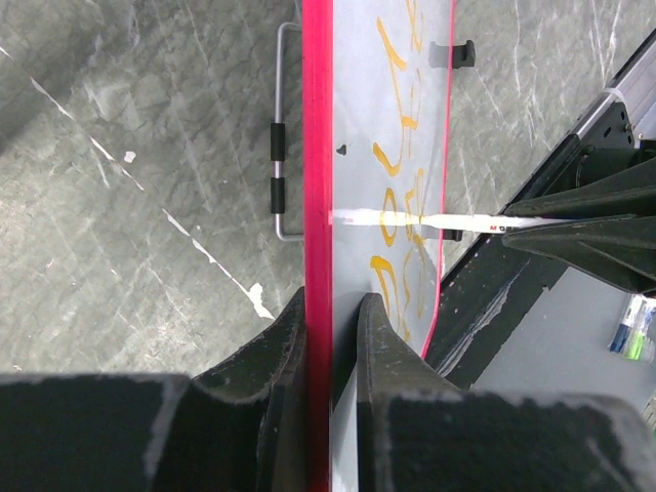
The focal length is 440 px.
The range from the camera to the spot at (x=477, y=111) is 40.9 centimeters.
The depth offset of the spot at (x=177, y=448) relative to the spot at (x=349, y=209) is -7.8 centimeters.
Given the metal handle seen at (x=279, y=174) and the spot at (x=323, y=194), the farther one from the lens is the metal handle seen at (x=279, y=174).
